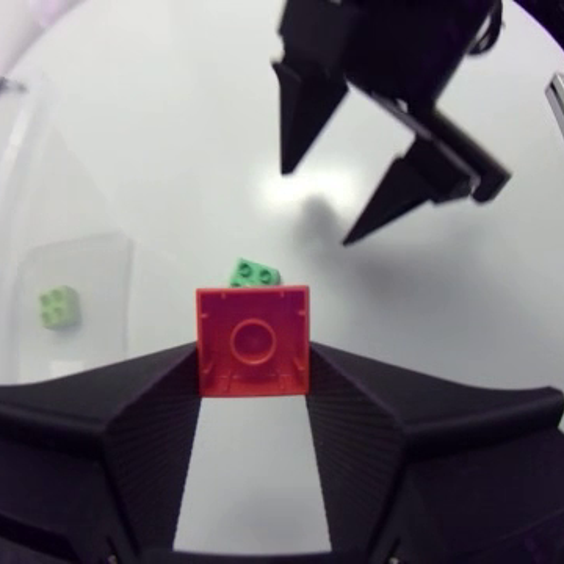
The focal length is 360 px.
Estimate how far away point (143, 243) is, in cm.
30.7
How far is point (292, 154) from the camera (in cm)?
23.5
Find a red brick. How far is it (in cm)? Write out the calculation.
Pixel: (254, 339)
Opposite edges: (196, 343), (307, 340)
Apparent size = √((307 − 196)² + (343 − 340)²) = 111 px
True size ≈ 3.3 cm
Depth = focal length × true size ÷ apparent size = 360 × 3.3 ÷ 111 = 10.7 cm
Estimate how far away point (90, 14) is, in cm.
51.4
